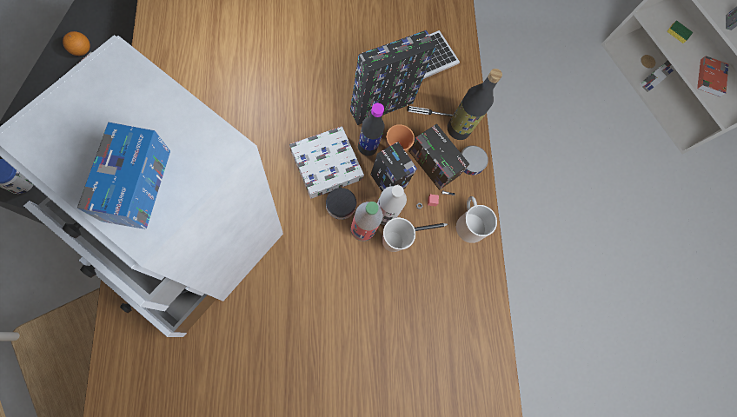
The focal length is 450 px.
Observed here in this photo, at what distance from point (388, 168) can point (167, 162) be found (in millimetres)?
602

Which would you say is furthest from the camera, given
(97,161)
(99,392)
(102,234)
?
(99,392)

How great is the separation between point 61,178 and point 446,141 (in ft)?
3.005

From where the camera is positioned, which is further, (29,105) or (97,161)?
(29,105)

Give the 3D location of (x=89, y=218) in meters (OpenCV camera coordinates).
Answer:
(-0.391, 0.014, 0.630)

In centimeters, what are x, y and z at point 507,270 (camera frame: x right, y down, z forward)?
(69.9, 31.1, 225.1)

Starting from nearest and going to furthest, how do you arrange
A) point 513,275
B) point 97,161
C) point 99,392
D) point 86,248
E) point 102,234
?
point 97,161 → point 102,234 → point 86,248 → point 99,392 → point 513,275

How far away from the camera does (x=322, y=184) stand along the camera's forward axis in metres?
1.244

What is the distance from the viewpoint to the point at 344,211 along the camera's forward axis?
4.058 feet

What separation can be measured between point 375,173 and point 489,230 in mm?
358

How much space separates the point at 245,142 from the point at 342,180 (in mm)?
579

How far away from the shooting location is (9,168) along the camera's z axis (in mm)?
1307

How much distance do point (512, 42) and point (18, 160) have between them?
2582 millimetres

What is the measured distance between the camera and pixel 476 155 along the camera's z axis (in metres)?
1.331

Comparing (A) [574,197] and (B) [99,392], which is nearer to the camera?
(B) [99,392]

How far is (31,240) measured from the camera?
203.8 centimetres

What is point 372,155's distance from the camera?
52.41 inches

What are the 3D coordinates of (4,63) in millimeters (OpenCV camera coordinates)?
(-1827, -727, 2257)

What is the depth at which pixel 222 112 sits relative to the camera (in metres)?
1.316

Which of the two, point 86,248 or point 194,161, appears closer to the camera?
point 194,161

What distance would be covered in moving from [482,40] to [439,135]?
163.6 centimetres

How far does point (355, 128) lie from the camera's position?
1.350 m

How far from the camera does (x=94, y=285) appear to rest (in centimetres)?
201.4
